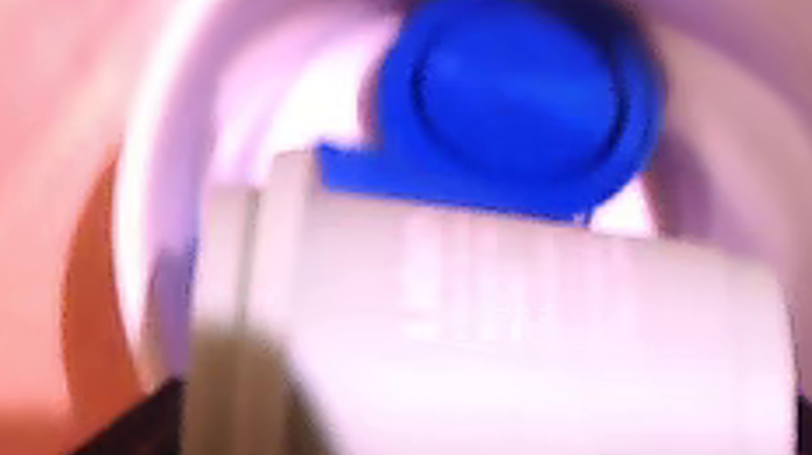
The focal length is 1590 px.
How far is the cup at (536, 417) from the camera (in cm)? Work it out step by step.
True span: about 4.0 cm
Edge pixels: (186, 393), (793, 436)
Span in pixels = sqrt((793 - 186)^2 + (436 - 393)^2) = 609 px
Depth = focal length * true span / span in pixels = 1590 * 4.0 / 609 = 10.4 cm
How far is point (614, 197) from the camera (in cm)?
21.5
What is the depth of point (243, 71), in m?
0.20
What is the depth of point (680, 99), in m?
0.21
